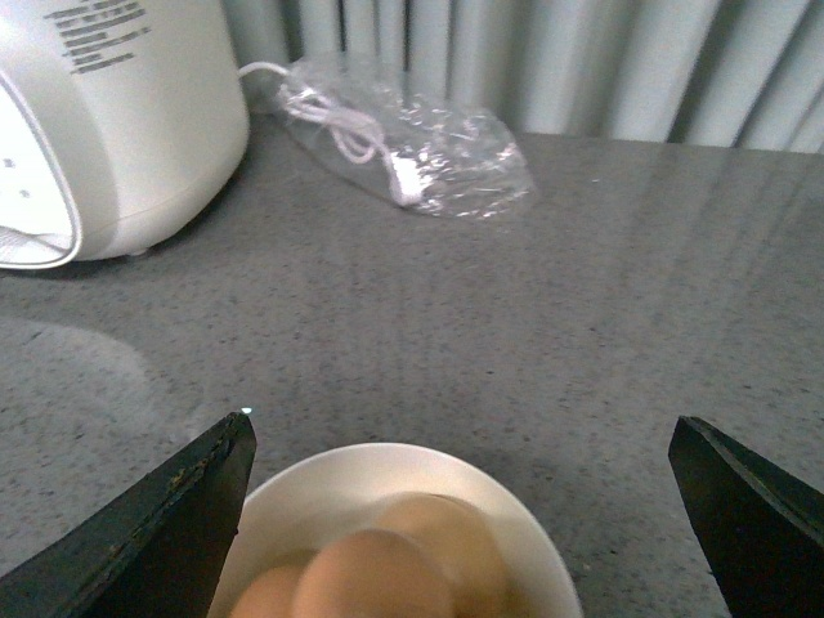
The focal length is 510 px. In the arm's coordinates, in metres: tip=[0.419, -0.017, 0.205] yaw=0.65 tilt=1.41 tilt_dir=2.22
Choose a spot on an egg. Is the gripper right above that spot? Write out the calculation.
Egg: at (371, 576)
Going straight down, the gripper lands: below the image
Error right in the image ≈ -0.018 m
Error up in the image ≈ -0.009 m (as if seen from straight overhead; perspective puts the point's pixel above the landing spot)
Image right, in the arm's axes = (cos(yaw), sin(yaw)) = (cos(0.65), sin(0.65)) = (0.796, 0.605)
Image up, in the arm's axes = (-sin(yaw), cos(yaw)) = (-0.605, 0.796)
Move = error right × image right + error up × image up = -0.018 × (0.796, 0.605) + (-0.009) × (-0.605, 0.796) = (-0.009, -0.018) m
Target = tip + move = (0.419, -0.017) + (-0.009, -0.018) = (0.410, -0.035) m
Distance to move = √((-0.009)² + (-0.018)²) = 0.02012 m
Lined up (within 0.02 m)? 0.02012 ≥ 0.02, so no
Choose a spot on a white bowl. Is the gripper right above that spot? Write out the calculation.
White bowl: at (386, 466)
Going straight down, the gripper lands: below the image
Error right in the image ≈ -0.018 m
Error up in the image ≈ 0.045 m
Image right, in the arm's axes = (cos(yaw), sin(yaw)) = (cos(0.65), sin(0.65)) = (0.796, 0.605)
Image up, in the arm's axes = (-sin(yaw), cos(yaw)) = (-0.605, 0.796)
Move = error right × image right + error up × image up = -0.018 × (0.796, 0.605) + 0.045 × (-0.605, 0.796) = (-0.042, 0.025) m
Target = tip + move = (0.419, -0.017) + (-0.042, 0.025) = (0.377, 0.008) m
Distance to move = √((-0.042)² + 0.025²) = 0.049 m
Lined up (within 0.02 m)? 0.049 ≥ 0.02, so no
